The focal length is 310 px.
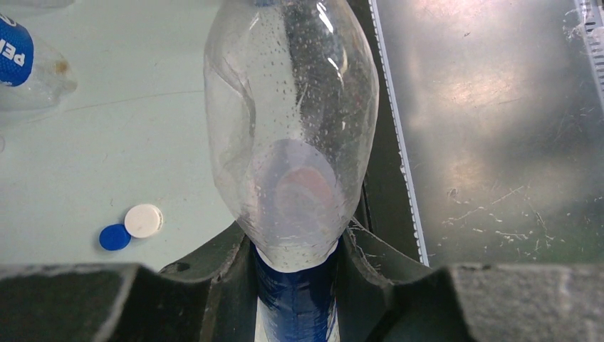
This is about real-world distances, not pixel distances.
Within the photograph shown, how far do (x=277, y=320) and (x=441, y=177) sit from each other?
14.47 inches

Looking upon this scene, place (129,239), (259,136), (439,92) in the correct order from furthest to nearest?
(439,92) > (129,239) > (259,136)

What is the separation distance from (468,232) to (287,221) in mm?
411

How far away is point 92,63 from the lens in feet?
1.23

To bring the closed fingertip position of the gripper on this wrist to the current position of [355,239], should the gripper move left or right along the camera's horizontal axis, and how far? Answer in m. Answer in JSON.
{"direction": "right", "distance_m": 0.019}

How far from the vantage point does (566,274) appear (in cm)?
3.3

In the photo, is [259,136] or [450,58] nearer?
[259,136]

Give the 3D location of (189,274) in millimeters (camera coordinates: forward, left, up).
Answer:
(68, 26, -23)

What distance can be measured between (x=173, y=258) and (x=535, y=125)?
1.752ft

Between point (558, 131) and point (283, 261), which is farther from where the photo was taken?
point (558, 131)

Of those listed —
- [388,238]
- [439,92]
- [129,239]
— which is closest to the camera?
[129,239]

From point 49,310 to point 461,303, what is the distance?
43 mm

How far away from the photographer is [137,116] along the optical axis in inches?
14.80

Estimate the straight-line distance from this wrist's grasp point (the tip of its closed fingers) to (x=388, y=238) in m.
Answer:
0.28

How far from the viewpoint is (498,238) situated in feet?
1.38

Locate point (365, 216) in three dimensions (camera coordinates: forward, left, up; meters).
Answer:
(0.398, -0.080, -0.058)

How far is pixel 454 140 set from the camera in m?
0.43

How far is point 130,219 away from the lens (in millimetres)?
352

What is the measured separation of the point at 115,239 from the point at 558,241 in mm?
585

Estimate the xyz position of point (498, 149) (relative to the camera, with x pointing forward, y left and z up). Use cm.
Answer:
(43.6, -28.0, 3.1)

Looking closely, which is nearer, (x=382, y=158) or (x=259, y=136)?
(x=259, y=136)

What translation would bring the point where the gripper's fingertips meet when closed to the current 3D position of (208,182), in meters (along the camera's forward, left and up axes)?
(0.228, 0.116, 0.004)

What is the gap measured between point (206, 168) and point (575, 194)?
524mm

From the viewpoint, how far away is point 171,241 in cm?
36.5

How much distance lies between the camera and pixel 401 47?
434 millimetres

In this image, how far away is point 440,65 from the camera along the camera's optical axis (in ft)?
1.44

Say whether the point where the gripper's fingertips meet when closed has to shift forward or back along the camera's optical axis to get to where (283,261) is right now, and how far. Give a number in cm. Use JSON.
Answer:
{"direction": "back", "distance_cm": 6.1}
